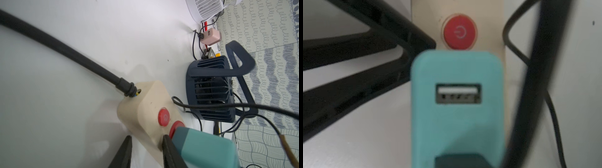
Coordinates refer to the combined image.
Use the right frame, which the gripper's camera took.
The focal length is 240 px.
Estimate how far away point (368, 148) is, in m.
0.12
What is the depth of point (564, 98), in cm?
14.2
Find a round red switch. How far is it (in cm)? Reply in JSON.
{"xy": [459, 32], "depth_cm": 11.7}
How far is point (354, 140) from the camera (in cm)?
12.4
